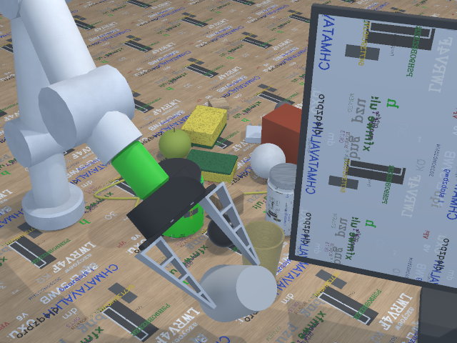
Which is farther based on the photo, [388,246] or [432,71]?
[388,246]

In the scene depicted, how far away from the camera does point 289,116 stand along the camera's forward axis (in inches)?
48.23

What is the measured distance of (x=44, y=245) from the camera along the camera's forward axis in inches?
41.04

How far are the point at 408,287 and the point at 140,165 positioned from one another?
0.477 m

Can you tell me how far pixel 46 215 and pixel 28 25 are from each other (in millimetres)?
364

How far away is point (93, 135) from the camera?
0.752m

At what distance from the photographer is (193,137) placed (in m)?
1.283

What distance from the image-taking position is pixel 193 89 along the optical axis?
4.918 ft

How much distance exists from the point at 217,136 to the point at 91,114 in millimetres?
586

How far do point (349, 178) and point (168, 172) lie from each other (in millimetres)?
333

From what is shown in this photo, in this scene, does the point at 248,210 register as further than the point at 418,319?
Yes

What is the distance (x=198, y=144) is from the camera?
1.290m

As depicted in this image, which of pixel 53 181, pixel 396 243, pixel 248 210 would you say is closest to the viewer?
pixel 396 243

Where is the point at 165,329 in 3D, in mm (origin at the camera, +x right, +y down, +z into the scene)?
(-90, 225, 900)

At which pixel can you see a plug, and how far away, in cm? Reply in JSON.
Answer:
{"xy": [253, 133], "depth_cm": 131.0}

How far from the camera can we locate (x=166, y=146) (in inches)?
47.98

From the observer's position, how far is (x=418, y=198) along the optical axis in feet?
2.615

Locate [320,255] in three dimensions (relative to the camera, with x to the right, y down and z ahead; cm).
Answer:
(13.0, 11.8, 89.4)
